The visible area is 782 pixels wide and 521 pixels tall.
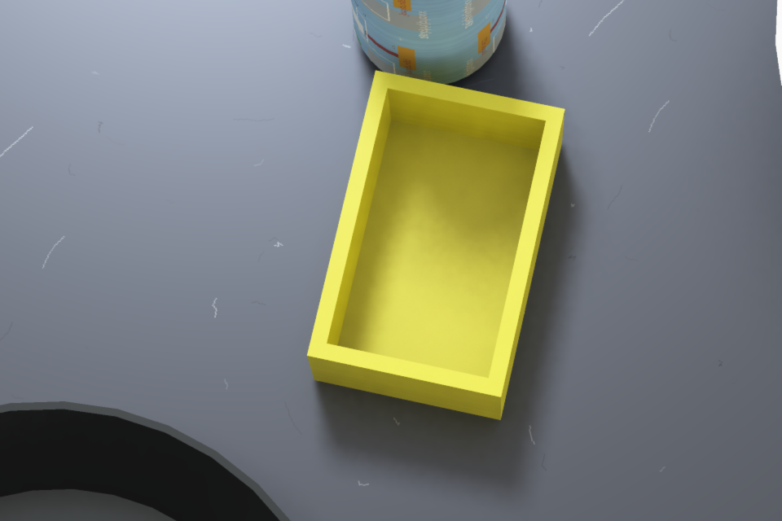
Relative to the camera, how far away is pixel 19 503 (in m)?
1.10

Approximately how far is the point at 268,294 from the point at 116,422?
0.302 ft

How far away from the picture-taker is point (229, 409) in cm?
111.2

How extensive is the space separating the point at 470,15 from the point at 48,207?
0.20 metres

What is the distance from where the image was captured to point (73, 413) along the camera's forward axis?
1069mm

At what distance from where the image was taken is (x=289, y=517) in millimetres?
1100

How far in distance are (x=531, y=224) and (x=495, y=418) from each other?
8.2cm

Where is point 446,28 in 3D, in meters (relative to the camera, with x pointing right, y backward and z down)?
(0.022, -1.072, -0.090)

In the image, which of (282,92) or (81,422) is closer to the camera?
(81,422)

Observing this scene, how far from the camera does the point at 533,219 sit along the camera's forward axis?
108.2 cm

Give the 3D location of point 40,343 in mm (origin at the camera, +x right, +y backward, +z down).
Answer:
(-142, -1122, 33)

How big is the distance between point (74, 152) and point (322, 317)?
140 millimetres

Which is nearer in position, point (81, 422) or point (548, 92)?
point (81, 422)

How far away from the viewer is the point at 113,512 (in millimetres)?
1099

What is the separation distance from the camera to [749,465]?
1.10 meters

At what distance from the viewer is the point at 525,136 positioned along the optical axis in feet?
3.67
